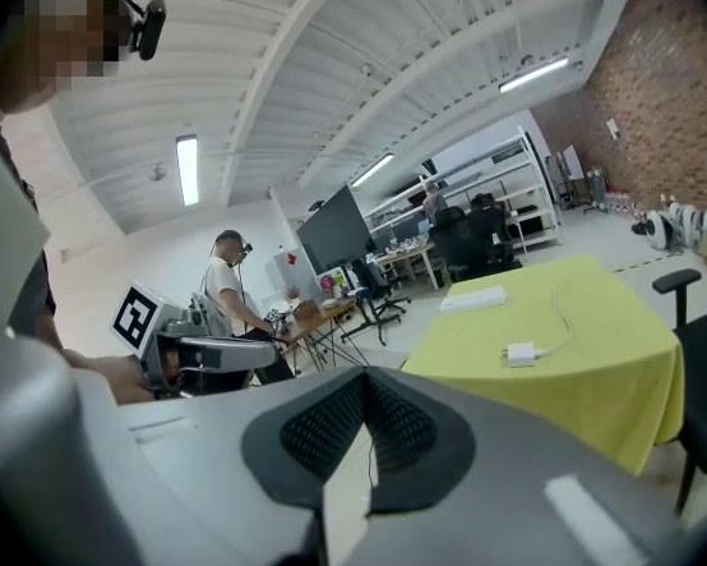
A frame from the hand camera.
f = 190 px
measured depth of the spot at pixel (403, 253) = 3.14 meters
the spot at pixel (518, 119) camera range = 3.03 meters
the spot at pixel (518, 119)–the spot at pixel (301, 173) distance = 5.84 meters
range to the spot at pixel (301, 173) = 3.30 meters
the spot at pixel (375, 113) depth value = 2.00 meters
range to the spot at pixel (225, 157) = 1.96 meters
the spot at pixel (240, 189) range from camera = 2.91 meters
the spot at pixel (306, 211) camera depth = 3.62 meters
